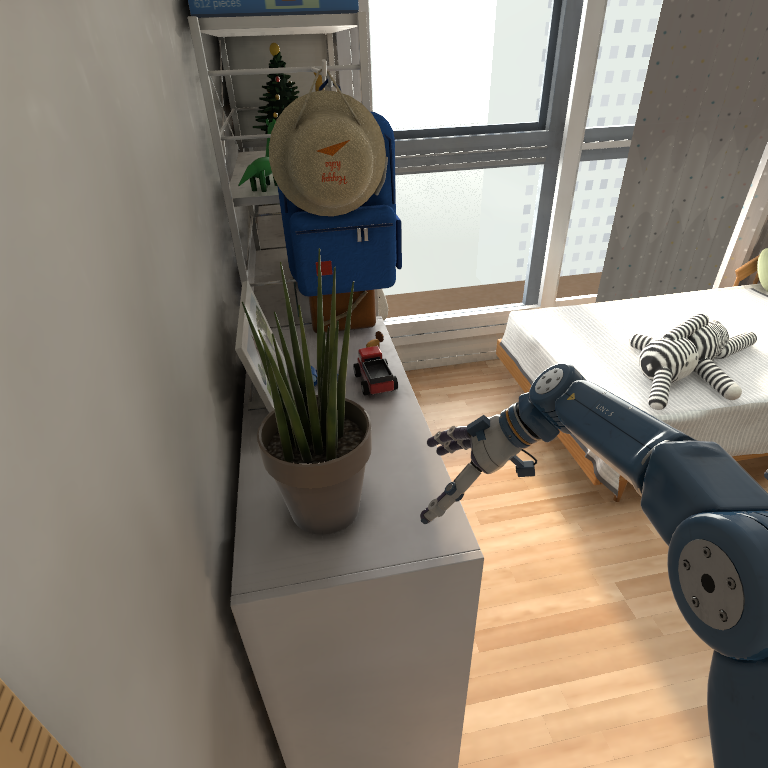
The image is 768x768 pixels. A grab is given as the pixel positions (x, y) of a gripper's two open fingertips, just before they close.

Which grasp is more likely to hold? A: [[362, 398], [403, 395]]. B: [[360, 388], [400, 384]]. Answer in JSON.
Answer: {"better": "B", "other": "misses"}

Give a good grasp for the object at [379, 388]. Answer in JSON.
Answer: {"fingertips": [[360, 391], [401, 386]]}

